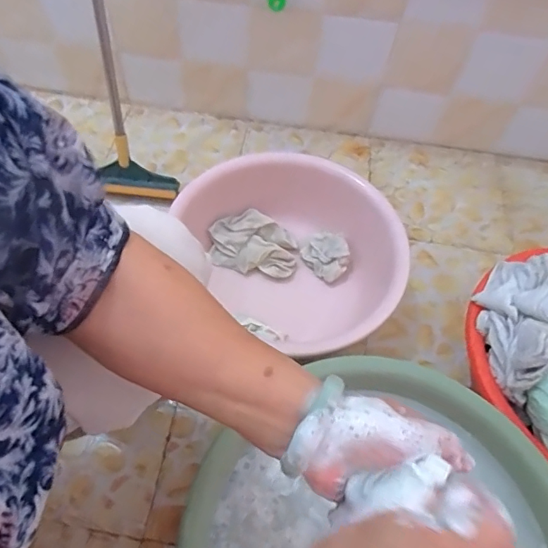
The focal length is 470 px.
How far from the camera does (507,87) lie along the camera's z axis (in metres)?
0.958

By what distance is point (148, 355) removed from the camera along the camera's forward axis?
1.075 ft

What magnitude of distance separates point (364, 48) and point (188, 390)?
0.863 m

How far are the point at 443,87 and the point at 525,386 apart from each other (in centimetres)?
64.3

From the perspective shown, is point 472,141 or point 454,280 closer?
point 454,280

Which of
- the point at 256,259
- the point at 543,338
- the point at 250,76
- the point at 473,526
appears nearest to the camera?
the point at 473,526

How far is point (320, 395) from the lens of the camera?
0.335 meters

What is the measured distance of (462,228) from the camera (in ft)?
3.299

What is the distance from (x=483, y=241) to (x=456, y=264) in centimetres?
8.4

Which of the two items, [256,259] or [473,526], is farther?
[256,259]

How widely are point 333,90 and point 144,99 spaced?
450 millimetres

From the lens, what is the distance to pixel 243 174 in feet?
2.865

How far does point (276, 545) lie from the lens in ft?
1.874

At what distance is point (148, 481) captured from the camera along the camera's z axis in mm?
709

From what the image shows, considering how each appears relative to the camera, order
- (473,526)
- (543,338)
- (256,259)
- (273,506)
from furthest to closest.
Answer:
(256,259) → (543,338) → (273,506) → (473,526)

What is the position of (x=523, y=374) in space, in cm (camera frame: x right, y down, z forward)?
(32.5, 13.1, 64.6)

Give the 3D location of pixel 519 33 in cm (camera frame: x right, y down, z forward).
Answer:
(45.4, -44.6, 87.5)

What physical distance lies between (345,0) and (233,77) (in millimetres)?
288

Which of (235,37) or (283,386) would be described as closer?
(283,386)

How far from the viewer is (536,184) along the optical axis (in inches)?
42.91

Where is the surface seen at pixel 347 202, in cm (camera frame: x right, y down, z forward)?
(13.2, -13.1, 85.7)

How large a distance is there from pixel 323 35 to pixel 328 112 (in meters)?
0.189

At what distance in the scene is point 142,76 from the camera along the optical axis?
106.7 centimetres
